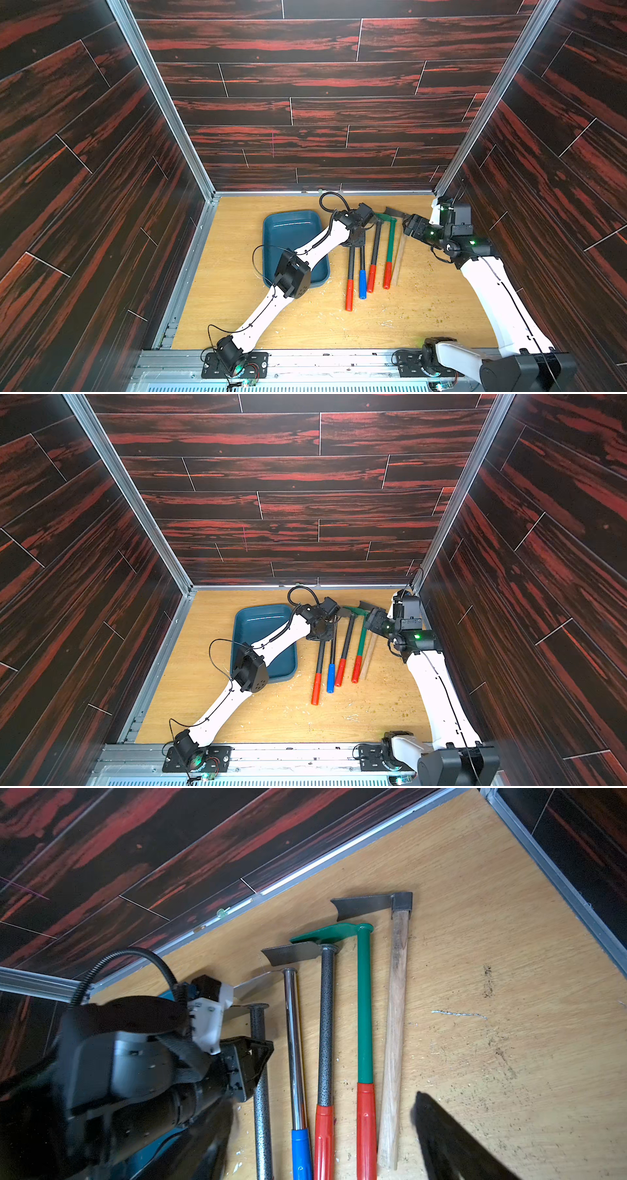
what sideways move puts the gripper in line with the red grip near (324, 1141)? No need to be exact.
Right 1 cm
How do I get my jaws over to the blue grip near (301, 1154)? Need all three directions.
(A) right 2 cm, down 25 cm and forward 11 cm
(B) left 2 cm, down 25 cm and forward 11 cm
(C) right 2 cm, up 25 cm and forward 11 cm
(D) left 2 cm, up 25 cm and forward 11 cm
B
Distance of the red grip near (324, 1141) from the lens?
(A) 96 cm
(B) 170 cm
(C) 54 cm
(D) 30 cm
D
